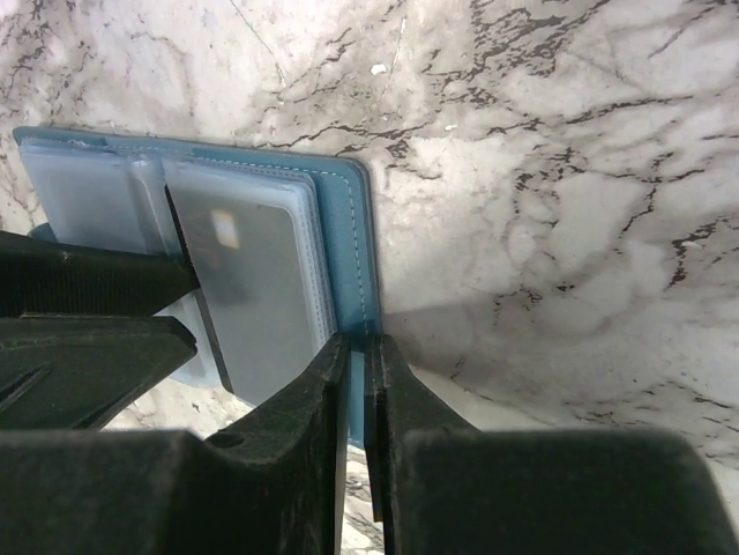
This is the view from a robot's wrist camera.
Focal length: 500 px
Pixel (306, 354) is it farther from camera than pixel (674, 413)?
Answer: Yes
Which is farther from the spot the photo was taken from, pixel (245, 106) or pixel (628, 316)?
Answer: Pixel (245, 106)
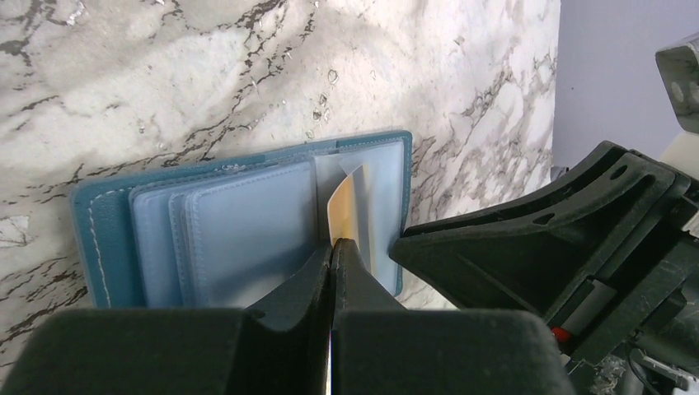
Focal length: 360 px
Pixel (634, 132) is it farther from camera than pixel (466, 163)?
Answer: Yes
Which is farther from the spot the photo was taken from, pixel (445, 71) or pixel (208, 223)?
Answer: Pixel (445, 71)
